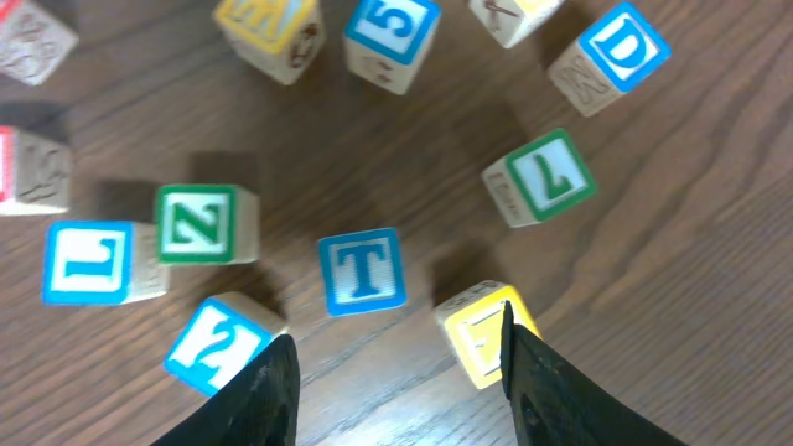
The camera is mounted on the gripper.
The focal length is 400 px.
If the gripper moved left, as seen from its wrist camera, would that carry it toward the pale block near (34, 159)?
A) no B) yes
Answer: B
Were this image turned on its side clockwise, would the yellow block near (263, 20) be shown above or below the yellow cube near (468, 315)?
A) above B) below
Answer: A
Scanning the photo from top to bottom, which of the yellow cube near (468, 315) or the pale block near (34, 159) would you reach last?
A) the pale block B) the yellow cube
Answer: B
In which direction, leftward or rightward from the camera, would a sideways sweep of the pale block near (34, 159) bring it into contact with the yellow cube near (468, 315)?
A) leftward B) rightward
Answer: B
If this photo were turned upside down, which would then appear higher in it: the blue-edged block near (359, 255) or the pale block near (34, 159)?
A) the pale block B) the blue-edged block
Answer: B
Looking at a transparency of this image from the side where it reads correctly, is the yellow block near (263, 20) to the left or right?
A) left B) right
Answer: A
